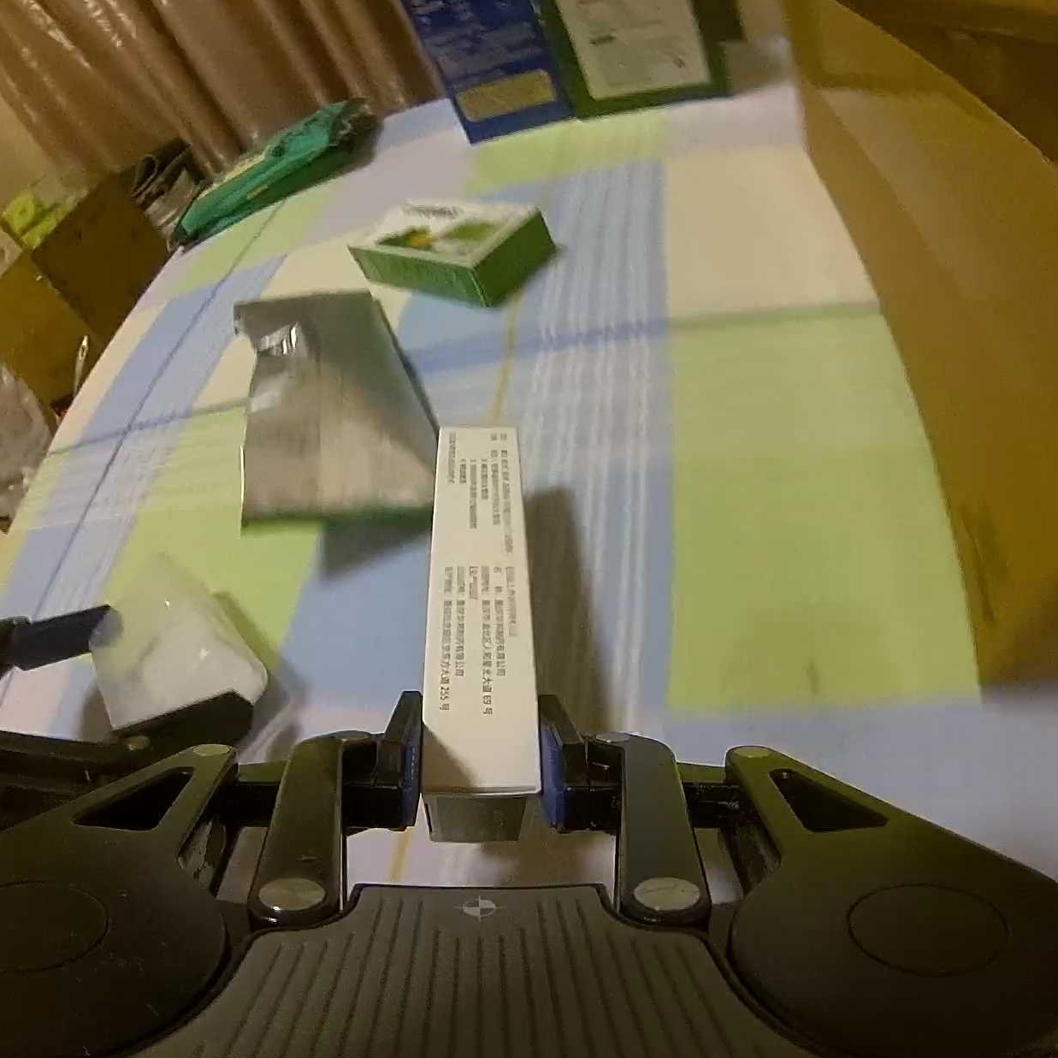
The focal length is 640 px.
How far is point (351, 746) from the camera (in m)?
0.096
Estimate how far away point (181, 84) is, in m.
1.116
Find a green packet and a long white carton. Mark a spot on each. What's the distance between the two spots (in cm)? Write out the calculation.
Green packet: at (448, 248), depth ≈ 30.2 cm
Long white carton: at (481, 758), depth ≈ 11.6 cm
Offset in the image plane ≈ 19.7 cm
Depth offset = 30.2 − 11.6 = 18.6 cm
Total distance = √(offset in the image plane² + depth offset²) = √(19.7² + 18.6²) = 27.1 cm
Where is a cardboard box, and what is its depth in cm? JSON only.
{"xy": [472, 16], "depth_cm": 34.7}
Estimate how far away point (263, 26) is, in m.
1.045
